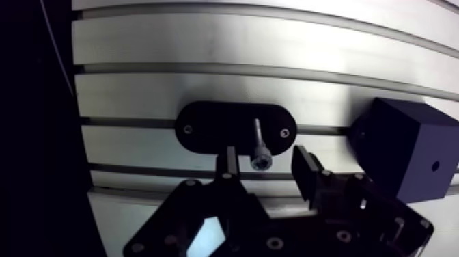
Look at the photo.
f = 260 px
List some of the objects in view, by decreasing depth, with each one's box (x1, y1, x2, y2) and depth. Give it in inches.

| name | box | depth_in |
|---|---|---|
| metal bolt | [280, 128, 290, 138] | 8.6 |
| black oval plate | [175, 101, 297, 155] | 8.4 |
| metal bolt | [251, 118, 273, 171] | 6.9 |
| black box | [348, 98, 459, 203] | 6.4 |

